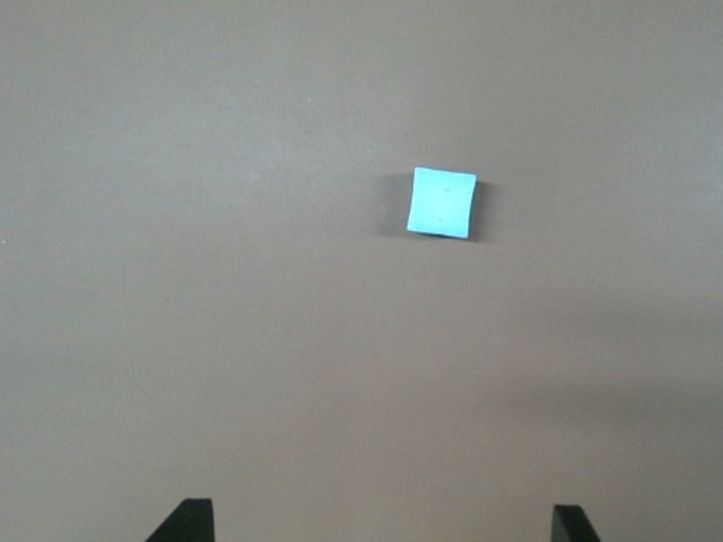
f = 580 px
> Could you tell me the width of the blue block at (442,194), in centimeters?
5.6
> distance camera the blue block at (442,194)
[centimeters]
55.8
